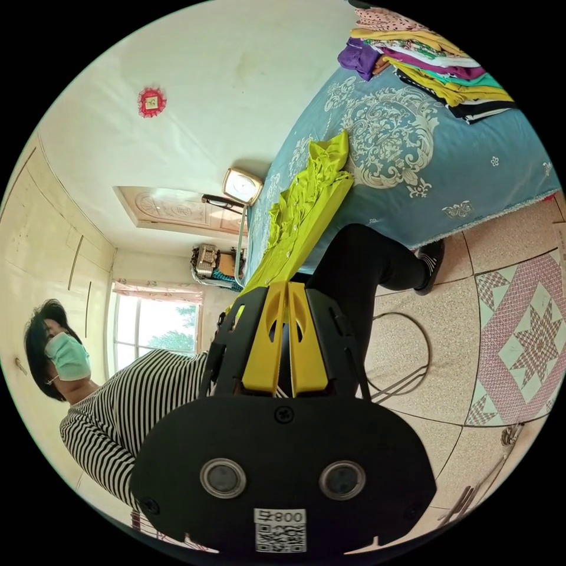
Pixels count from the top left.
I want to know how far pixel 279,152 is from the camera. 128 cm
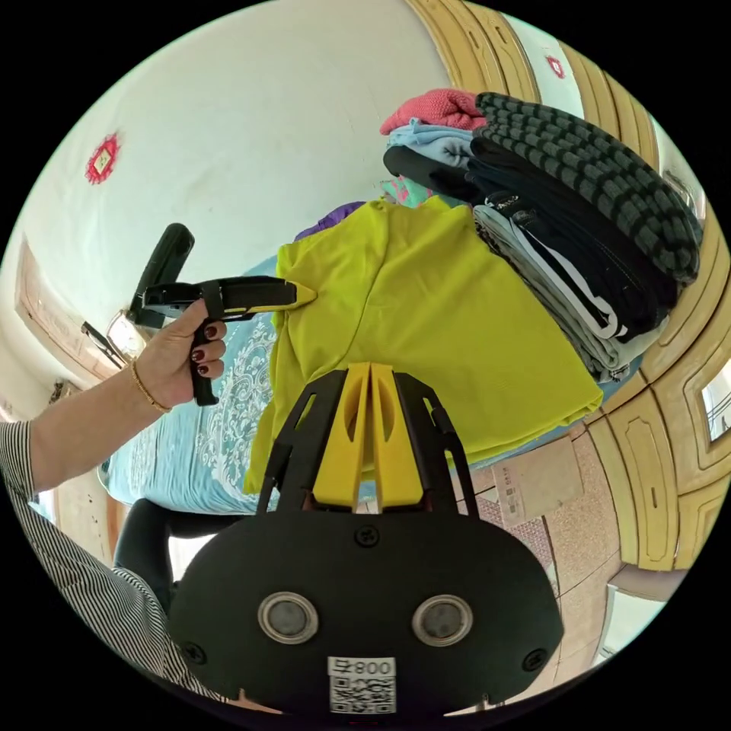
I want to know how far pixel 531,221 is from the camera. 24 cm
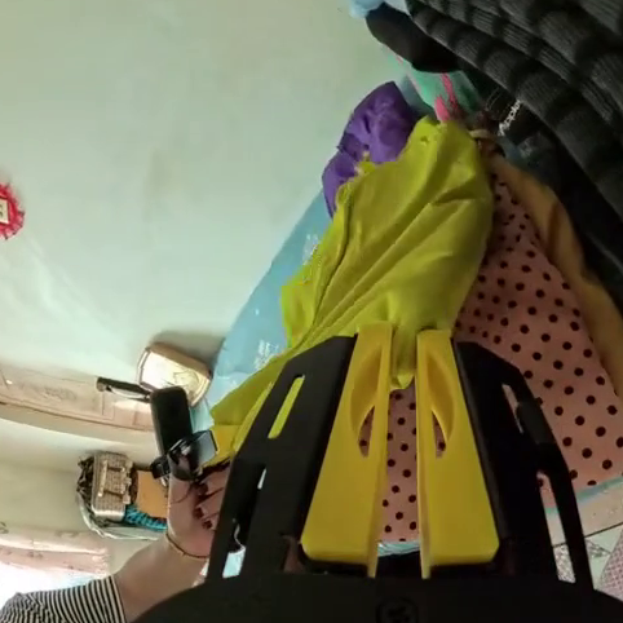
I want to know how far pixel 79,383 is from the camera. 262 cm
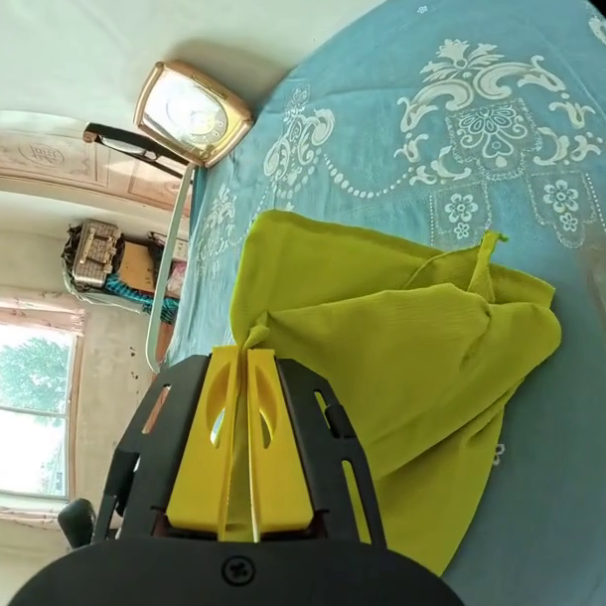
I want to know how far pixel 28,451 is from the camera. 224 cm
